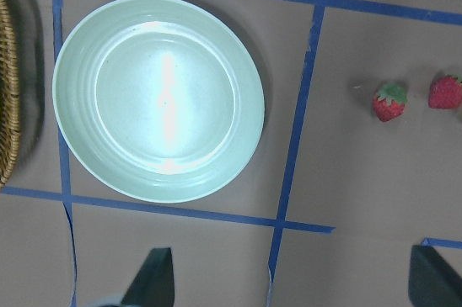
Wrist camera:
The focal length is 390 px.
### Report fingertip-to-plate at [158, 103] range.
Something like 0.268 m.

